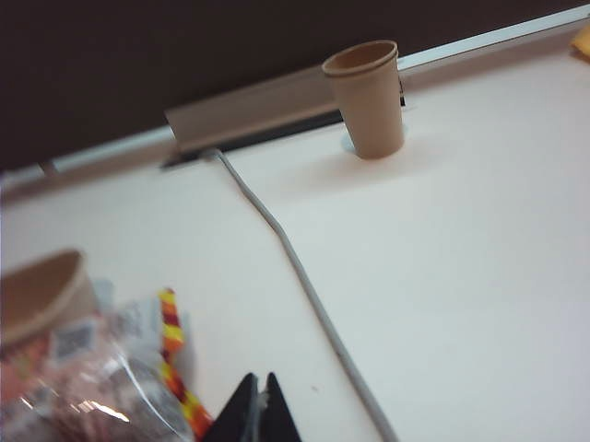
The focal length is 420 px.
- What's the lateral misalignment of the cup at (x=368, y=98) relative to the jaws? (Unit: m)
- It's 0.067 m right.
- What's the approach-axis offset to the cup at (x=368, y=98) from the fingertips? (Unit: m)
- Around 0.341 m to go.
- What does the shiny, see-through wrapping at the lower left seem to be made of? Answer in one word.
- Plastic
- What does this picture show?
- A white surface with an upright tan cup near the back, a long thin grey strip running across it, and a shiny clear package beside another tan object at the lower left.
